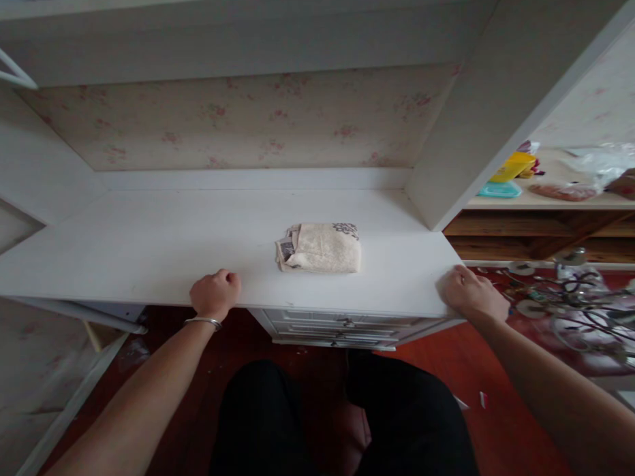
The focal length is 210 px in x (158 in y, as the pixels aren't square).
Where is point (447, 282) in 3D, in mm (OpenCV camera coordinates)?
(260, 119, 463)

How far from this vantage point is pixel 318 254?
481mm

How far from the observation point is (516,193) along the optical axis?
1.00 metres

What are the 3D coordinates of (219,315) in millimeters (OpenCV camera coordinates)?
(-185, 193, 376)

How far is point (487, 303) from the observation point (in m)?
0.41

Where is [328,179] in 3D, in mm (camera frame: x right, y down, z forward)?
(36, -275, 772)

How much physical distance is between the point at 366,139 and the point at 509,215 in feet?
3.42

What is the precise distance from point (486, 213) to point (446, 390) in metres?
1.04

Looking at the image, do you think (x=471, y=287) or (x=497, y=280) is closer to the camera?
(x=471, y=287)

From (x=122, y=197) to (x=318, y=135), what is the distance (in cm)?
82.5

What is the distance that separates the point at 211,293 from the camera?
390 millimetres

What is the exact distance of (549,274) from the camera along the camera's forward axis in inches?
56.93

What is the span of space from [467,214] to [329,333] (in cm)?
98.1

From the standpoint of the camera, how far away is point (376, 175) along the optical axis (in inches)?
30.91

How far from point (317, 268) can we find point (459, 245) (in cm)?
141.2

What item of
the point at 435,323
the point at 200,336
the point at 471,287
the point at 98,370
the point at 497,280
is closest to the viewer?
the point at 200,336

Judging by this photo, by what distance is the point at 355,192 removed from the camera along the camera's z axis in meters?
0.80

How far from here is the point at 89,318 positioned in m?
0.83

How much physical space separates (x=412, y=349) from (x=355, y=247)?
3.196 feet

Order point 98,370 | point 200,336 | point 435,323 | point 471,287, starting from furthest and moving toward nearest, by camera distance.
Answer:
point 98,370
point 435,323
point 471,287
point 200,336

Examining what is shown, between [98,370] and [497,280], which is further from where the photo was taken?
[497,280]

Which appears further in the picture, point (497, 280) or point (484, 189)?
point (497, 280)

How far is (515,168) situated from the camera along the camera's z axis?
0.97 metres
